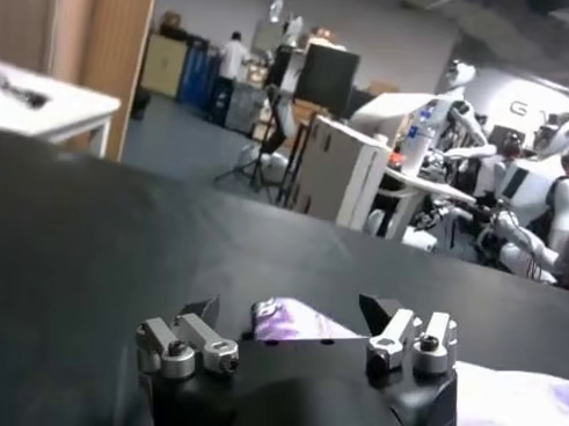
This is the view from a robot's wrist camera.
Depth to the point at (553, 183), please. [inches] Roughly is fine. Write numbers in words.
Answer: Seventy-one inches.
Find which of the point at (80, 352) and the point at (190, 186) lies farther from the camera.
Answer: The point at (190, 186).
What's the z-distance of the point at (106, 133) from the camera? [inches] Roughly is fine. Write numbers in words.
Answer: Forty-two inches.
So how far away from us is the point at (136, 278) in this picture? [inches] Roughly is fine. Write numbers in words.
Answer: Twelve inches.
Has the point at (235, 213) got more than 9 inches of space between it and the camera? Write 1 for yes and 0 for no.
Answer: 1
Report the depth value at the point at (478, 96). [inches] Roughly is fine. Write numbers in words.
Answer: Two hundred fifty-nine inches.
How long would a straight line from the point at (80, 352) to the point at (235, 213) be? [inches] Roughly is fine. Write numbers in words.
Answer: Twelve inches.
